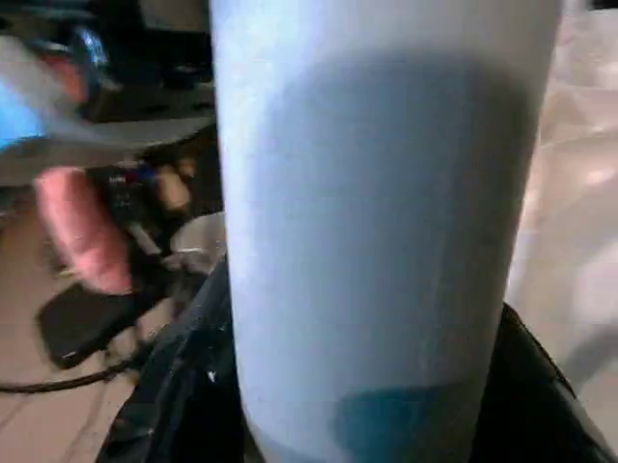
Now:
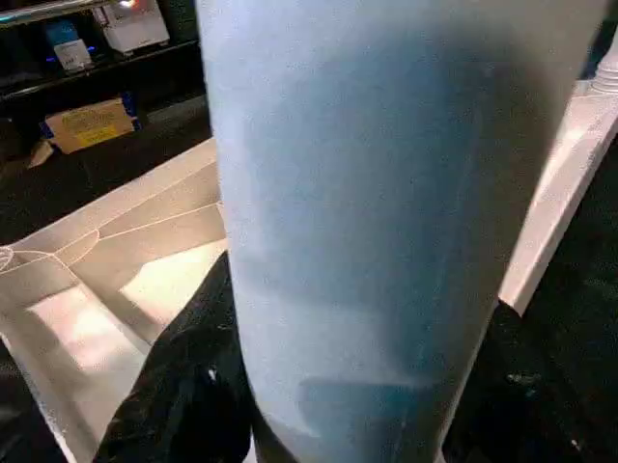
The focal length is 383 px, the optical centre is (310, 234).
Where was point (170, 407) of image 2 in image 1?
on the gripper
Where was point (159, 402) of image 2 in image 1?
on the gripper
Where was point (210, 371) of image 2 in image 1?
on the gripper
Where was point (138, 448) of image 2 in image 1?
on the gripper
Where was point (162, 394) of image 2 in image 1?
on the gripper
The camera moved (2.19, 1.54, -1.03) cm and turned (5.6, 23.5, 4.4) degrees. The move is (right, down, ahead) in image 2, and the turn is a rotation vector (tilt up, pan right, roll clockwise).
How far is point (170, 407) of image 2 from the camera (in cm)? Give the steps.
Match in image 1: it moves with the camera, so can't triangulate
Depth ~ 5.9 cm
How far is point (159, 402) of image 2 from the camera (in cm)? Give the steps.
Match in image 1: it moves with the camera, so can't triangulate
Depth ~ 5.9 cm
